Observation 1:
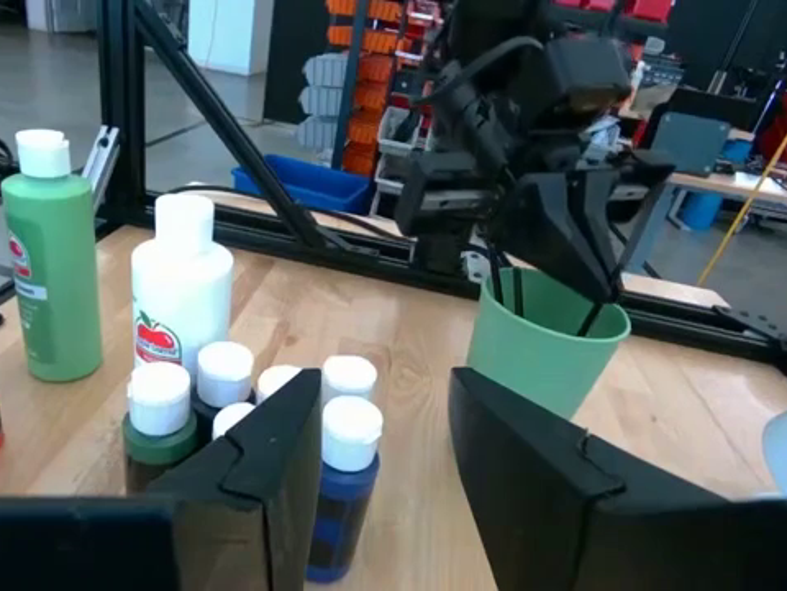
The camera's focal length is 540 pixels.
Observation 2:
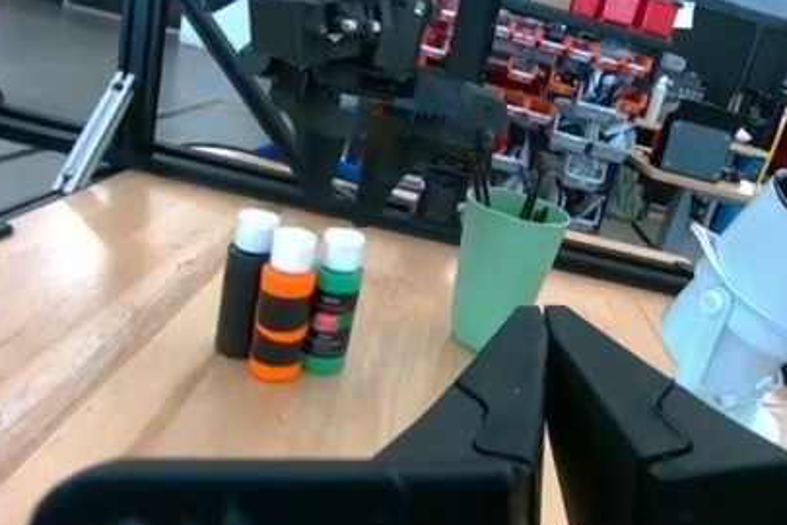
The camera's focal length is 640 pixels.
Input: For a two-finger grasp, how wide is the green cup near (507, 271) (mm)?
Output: 67
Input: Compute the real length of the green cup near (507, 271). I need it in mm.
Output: 135
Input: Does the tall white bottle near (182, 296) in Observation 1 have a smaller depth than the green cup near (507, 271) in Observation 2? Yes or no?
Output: yes
